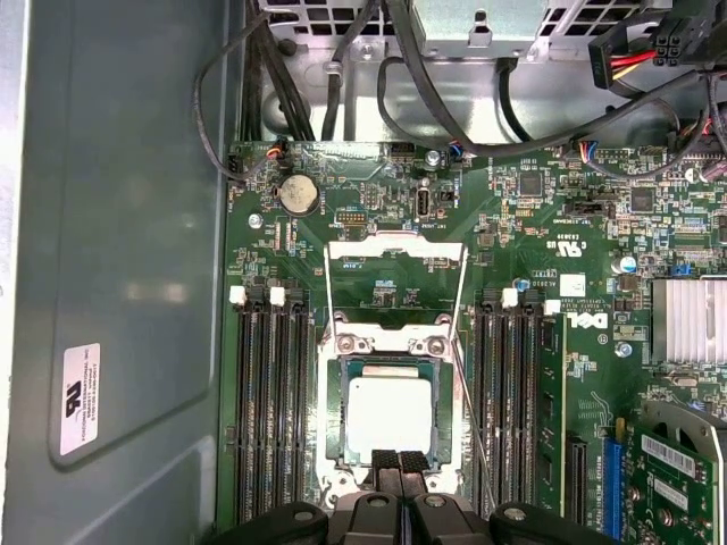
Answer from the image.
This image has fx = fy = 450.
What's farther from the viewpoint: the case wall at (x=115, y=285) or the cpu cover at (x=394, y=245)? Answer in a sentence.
Depth comparison of the case wall at (x=115, y=285) and the cpu cover at (x=394, y=245): the farther is the cpu cover.
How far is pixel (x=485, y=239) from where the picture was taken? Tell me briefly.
From the lens, pixel (x=485, y=239) is about 23.5 cm away.
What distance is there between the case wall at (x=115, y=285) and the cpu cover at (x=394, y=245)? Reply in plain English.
Straight-line distance, the case wall at (x=115, y=285) to the cpu cover at (x=394, y=245): 13.3 cm.
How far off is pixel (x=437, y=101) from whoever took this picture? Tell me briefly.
The camera is separated from pixel (x=437, y=101) by 18.7 cm.
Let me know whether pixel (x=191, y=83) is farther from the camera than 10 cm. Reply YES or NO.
YES
